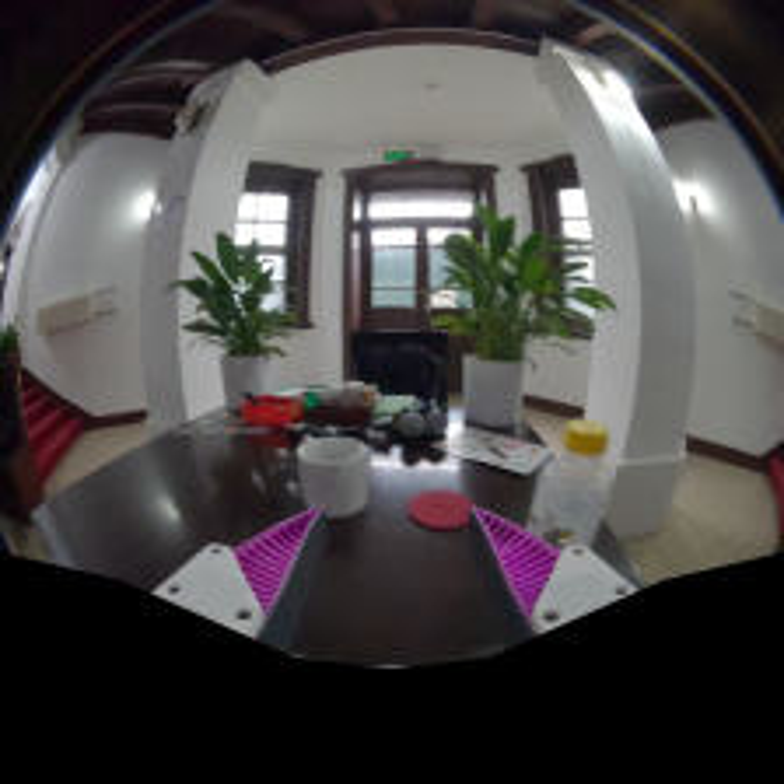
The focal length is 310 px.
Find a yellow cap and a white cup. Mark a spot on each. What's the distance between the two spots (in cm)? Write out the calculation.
Yellow cap: pixel (586, 439), depth: about 19.4 cm
White cup: pixel (334, 474), depth: about 35.0 cm
Difference across the image: about 22.3 cm
Depth difference = 35.0 - 19.4 = 15.6 cm
Distance = sqrt(difference across the image^2 + depth difference^2) = sqrt(22.3^2 + 15.6^2) = 27.2 cm
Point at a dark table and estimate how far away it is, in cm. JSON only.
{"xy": [386, 589], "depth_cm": 24.7}
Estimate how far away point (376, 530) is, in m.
0.34
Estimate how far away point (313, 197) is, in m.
3.20
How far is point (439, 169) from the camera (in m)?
2.88
